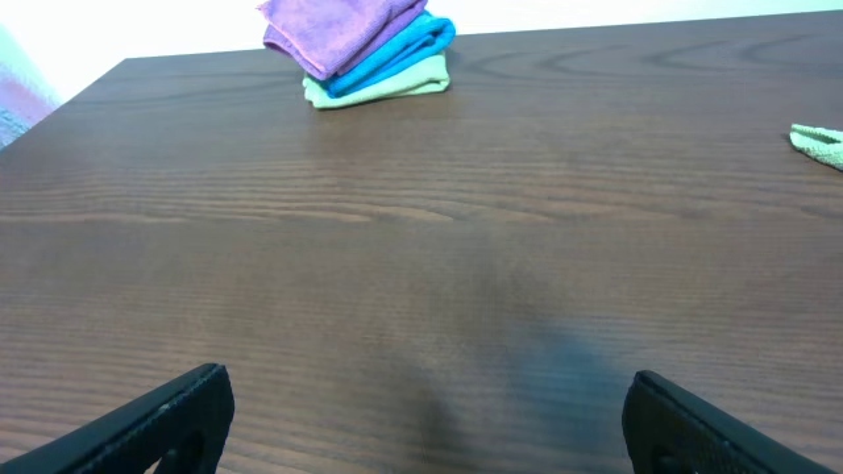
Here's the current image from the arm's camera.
[request] Please say distance from gripper finger tip until the blue cloth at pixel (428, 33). Answer in inches.
[reply] 16.8
